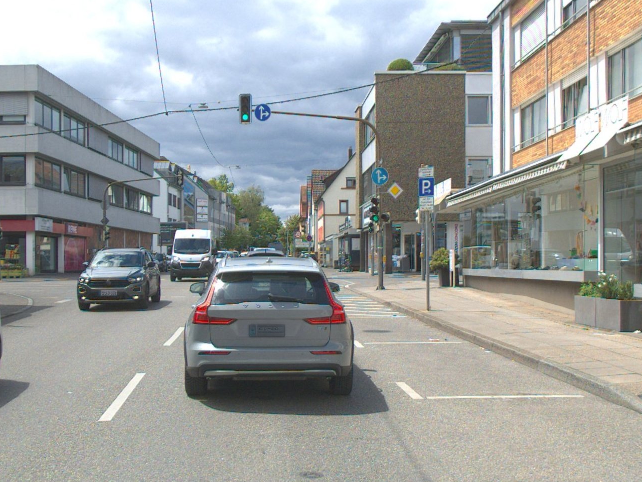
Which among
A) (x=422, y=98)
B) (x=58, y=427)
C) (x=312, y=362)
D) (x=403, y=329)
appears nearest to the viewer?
(x=58, y=427)

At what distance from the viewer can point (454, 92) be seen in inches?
1830

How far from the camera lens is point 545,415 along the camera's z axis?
7958mm

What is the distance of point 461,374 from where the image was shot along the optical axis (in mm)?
10512

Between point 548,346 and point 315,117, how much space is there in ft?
59.0

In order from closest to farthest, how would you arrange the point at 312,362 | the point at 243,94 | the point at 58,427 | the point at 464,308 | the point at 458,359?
the point at 58,427 < the point at 312,362 < the point at 458,359 < the point at 464,308 < the point at 243,94

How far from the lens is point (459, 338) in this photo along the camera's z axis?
1472 centimetres

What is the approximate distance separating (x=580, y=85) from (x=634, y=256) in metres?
9.55

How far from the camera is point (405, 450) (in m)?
6.58

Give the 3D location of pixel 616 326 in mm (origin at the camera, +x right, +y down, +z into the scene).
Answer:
(5068, 1395, 14168)

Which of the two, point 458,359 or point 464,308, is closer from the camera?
point 458,359

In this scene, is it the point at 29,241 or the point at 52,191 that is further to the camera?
the point at 52,191

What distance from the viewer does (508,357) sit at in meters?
12.1

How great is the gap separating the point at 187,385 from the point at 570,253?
1372cm

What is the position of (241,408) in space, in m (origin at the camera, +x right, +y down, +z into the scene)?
(-0.81, 1.63, 8.17)

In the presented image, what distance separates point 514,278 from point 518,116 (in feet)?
29.4

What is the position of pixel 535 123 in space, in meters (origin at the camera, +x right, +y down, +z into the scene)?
(7.25, -3.79, 27.93)

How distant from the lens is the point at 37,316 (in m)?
19.5

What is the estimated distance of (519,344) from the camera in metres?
12.4

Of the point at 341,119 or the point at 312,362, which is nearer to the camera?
the point at 312,362

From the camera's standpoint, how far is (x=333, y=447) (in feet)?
21.9

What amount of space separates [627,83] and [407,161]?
84.1 feet

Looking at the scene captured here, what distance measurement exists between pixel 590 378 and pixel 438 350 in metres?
3.65
